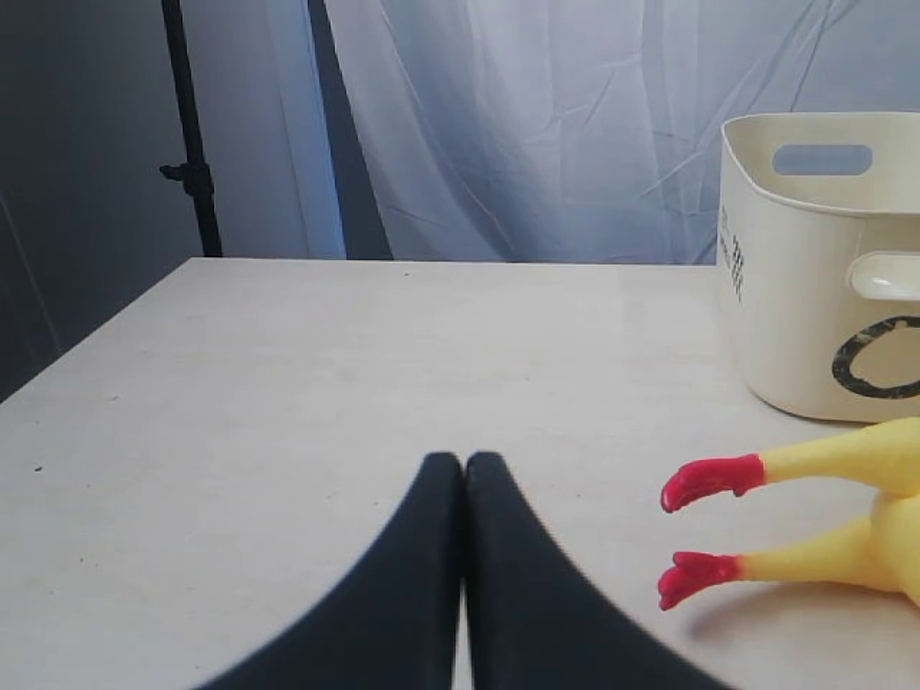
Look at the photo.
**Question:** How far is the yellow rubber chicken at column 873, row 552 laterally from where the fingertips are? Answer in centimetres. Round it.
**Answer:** 18 to the right

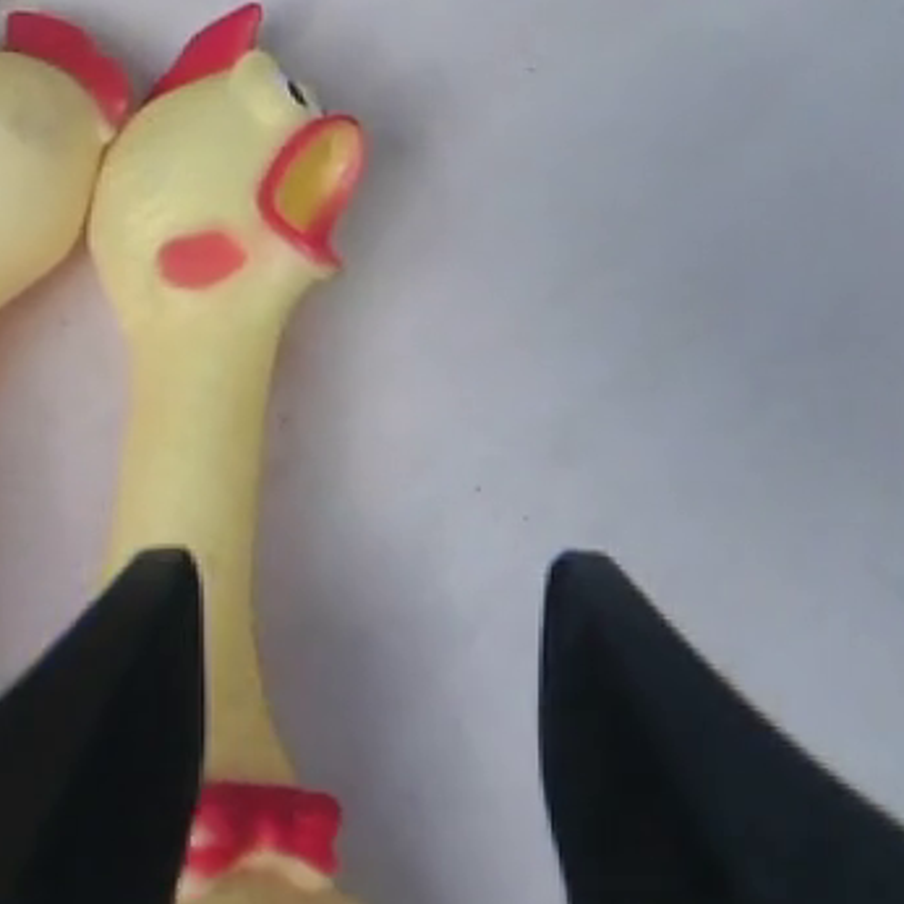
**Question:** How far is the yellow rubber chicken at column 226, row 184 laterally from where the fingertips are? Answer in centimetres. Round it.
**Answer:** 3 to the left

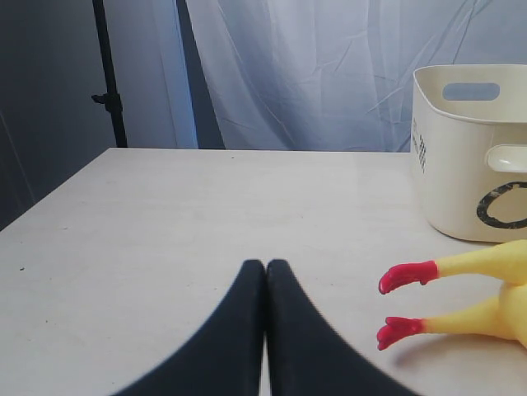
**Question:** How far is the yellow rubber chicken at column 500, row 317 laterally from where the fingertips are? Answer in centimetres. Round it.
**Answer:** 18 to the right

